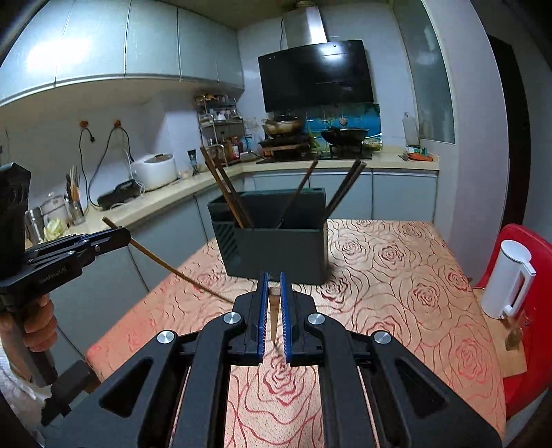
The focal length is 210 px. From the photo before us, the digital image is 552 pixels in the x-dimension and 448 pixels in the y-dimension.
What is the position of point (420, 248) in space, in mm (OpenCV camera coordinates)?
(345, 52, 414)

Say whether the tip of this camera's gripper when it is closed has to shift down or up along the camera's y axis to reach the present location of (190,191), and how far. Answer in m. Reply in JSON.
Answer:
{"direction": "up", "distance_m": 0.204}

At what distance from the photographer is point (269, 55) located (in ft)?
4.214

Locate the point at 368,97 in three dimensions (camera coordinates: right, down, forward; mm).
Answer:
(666, -909, 1184)

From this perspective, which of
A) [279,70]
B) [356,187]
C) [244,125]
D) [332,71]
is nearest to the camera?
[356,187]

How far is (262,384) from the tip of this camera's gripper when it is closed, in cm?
17.9

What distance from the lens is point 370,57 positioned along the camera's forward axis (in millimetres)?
1101

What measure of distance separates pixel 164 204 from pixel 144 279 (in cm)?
33.1

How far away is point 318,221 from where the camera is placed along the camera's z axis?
0.367 m

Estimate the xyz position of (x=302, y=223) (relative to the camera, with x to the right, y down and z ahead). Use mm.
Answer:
(50, -6, 379)

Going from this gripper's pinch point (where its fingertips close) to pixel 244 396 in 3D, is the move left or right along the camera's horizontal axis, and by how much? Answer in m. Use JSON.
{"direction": "left", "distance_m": 0.037}

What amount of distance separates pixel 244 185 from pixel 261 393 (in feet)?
4.254

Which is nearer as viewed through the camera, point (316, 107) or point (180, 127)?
point (180, 127)

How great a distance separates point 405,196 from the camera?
991 mm

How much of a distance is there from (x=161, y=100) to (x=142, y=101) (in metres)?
0.202

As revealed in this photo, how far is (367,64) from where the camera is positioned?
3.489 ft

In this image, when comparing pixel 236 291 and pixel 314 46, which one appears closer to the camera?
pixel 236 291

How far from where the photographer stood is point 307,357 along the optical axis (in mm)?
62

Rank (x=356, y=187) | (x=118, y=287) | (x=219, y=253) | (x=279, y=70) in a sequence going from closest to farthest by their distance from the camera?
(x=219, y=253)
(x=118, y=287)
(x=356, y=187)
(x=279, y=70)

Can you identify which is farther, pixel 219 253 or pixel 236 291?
pixel 219 253

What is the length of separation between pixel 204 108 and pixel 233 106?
1.108 ft

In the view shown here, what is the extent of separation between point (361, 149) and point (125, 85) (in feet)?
4.972

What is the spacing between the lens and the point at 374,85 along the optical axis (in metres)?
1.204

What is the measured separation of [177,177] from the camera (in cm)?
126.8

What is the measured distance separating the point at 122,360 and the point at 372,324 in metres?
0.407

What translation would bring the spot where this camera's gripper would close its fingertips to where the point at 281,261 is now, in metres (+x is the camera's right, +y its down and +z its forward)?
(0.011, 0.026, 0.248)

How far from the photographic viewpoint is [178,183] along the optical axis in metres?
1.130
